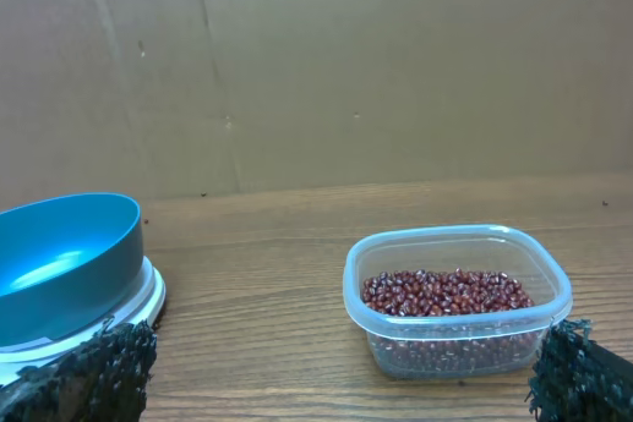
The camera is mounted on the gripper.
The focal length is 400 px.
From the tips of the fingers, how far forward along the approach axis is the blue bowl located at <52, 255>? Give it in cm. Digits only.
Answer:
26.1
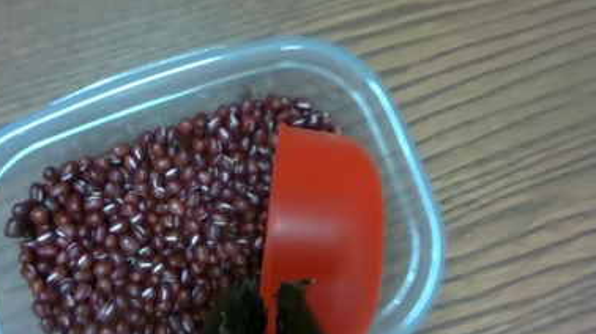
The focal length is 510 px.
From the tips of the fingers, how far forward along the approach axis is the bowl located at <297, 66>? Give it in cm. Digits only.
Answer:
10.9
